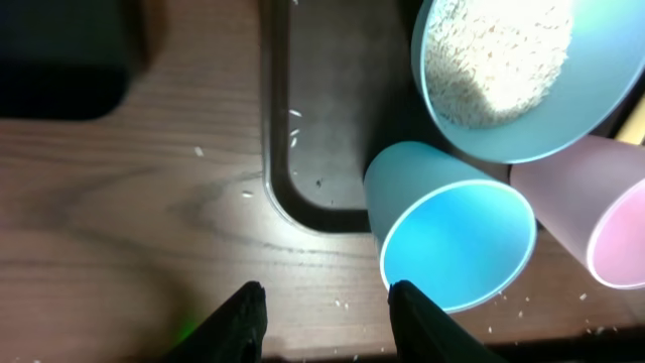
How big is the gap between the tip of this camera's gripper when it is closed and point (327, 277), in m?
0.173

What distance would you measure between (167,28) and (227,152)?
0.075 meters

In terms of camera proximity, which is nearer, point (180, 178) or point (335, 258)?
point (180, 178)

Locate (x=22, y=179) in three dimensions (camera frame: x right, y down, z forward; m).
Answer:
(-0.188, -0.001, 0.201)

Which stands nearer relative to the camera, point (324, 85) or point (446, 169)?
point (446, 169)

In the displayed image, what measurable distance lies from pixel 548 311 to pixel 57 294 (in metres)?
0.424

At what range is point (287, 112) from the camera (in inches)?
7.83

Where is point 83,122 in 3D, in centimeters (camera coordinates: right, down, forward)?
(-14.2, -3.5, 19.1)

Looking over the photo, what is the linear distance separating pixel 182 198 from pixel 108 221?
5.4cm

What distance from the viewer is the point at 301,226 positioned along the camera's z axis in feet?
0.729

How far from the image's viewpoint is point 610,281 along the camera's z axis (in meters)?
0.175

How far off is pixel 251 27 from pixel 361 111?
0.260ft

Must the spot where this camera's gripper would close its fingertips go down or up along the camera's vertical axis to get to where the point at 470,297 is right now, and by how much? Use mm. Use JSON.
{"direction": "down", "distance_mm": 27}

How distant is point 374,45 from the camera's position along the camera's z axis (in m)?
0.189

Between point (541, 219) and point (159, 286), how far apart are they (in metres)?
0.273

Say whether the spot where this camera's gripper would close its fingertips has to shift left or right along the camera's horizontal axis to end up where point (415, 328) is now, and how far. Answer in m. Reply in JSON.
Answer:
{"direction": "right", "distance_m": 0.021}

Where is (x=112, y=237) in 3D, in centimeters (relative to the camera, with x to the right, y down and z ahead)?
(-14.7, 3.8, 22.5)

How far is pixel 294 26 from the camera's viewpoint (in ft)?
0.588

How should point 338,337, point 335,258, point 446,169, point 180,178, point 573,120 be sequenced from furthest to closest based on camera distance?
point 338,337 > point 335,258 > point 180,178 > point 573,120 > point 446,169

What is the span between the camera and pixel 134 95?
18.7 centimetres

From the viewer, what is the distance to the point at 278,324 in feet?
0.919

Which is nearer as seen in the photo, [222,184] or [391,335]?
[222,184]

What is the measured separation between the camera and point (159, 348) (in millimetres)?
276

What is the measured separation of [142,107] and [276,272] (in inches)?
5.83

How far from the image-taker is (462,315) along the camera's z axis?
0.303 metres

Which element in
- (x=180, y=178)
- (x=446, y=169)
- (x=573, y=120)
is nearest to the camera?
(x=446, y=169)

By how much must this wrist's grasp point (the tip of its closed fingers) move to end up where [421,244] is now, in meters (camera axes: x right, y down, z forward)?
(0.062, 0.005, 0.109)
